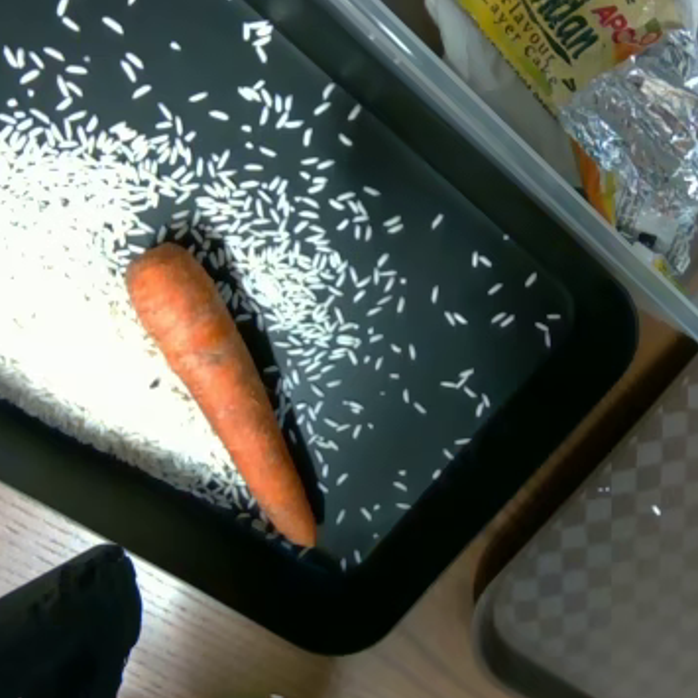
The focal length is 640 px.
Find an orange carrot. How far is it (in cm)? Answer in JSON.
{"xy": [175, 299], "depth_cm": 21.8}
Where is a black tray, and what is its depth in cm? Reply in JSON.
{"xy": [333, 608], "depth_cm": 28.3}
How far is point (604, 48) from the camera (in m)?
0.218
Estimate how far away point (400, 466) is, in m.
0.280
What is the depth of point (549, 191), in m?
0.161
